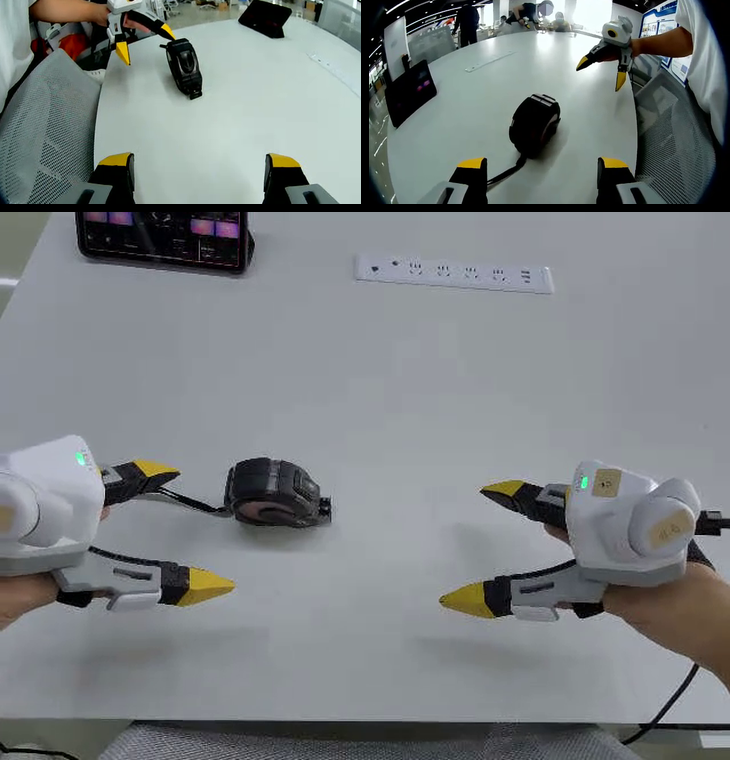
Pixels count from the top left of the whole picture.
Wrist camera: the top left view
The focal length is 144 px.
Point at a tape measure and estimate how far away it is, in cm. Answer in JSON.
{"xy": [184, 67], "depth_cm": 23.2}
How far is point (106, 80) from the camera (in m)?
0.326
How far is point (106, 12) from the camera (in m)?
0.252
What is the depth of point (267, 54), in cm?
36.0
